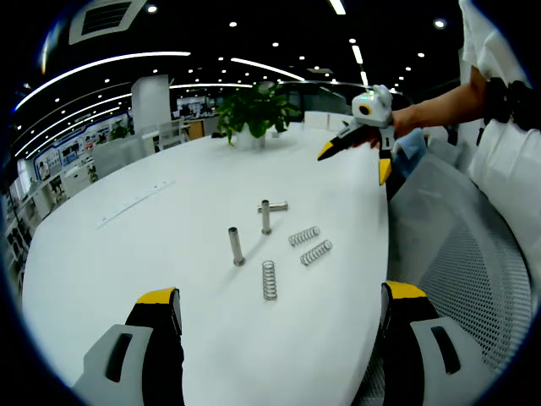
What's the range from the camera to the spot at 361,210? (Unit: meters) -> 0.353
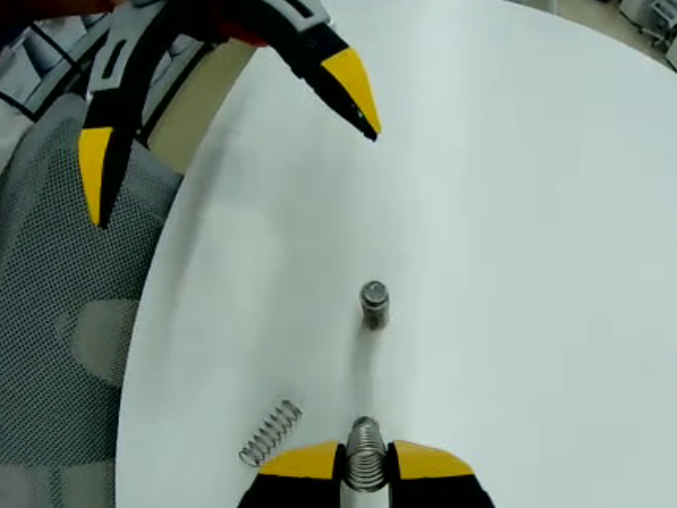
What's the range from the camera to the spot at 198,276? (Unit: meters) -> 0.256
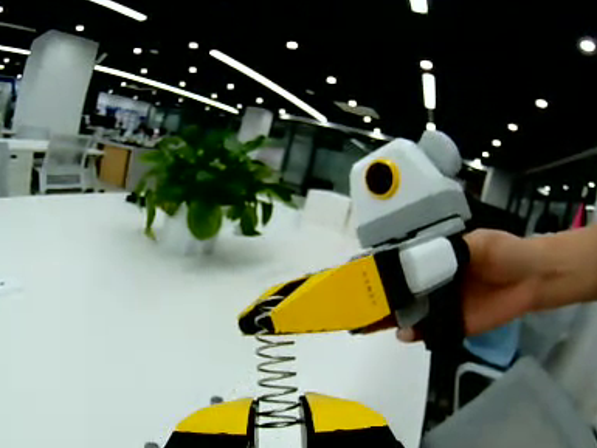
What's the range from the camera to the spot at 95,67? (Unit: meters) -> 4.871
